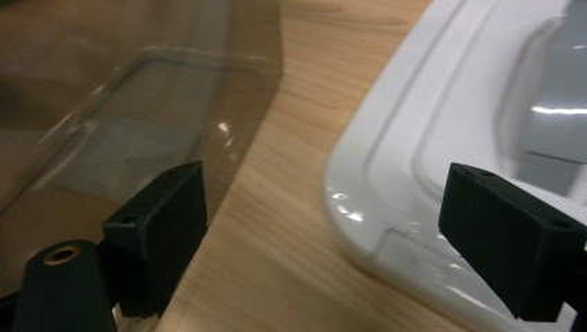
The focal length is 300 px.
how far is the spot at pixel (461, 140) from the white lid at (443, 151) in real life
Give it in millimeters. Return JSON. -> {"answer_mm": 13}
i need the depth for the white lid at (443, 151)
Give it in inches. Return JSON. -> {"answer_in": 5.4}
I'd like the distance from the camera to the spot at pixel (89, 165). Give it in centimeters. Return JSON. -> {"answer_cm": 17.1}
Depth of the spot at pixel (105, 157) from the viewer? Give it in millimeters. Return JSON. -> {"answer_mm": 174}
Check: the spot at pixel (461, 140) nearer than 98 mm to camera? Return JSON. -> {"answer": false}
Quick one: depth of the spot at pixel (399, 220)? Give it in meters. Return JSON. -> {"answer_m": 0.118}
